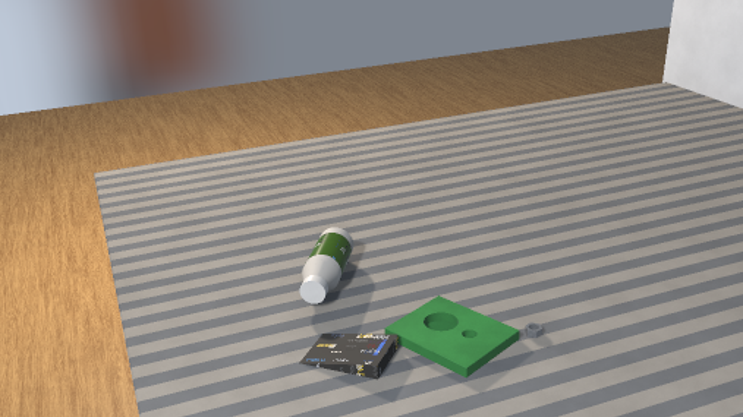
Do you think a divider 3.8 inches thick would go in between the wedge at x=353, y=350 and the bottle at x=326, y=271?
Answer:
no
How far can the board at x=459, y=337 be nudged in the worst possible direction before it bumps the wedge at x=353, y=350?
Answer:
approximately 0.2 inches
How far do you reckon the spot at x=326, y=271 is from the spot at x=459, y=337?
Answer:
approximately 7.1 inches
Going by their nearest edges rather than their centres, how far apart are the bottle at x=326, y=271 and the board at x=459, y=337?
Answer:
approximately 3.5 inches
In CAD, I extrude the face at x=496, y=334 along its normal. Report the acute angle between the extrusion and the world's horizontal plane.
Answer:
approximately 89 deg
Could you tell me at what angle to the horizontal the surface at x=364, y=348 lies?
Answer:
approximately 11 deg
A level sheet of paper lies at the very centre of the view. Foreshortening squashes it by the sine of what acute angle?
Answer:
approximately 24 deg
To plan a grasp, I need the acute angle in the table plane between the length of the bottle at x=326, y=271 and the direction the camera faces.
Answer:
approximately 11 deg
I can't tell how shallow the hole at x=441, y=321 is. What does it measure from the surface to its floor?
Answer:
approximately 0.4 inches
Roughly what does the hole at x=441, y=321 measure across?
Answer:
approximately 1.5 inches
